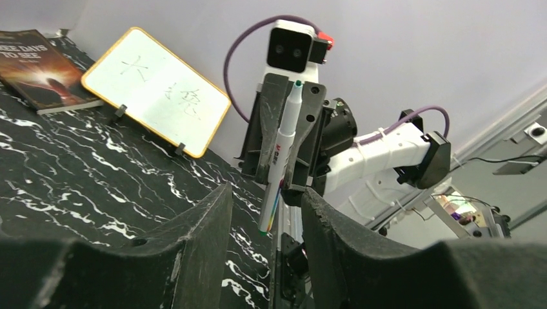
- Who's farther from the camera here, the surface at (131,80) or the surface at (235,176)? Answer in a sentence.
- Ranking the surface at (131,80) and the surface at (235,176) by depth, the farther comes out as the surface at (235,176).
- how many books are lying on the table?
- just one
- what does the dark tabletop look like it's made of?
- black marble with white veins
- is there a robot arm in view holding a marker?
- yes, a white one
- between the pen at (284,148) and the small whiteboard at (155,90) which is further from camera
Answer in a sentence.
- Between the small whiteboard at (155,90) and the pen at (284,148), the one that lies farther from the camera is the small whiteboard.
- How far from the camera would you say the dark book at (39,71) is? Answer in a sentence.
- The dark book at (39,71) appears at a camera distance of 528mm.
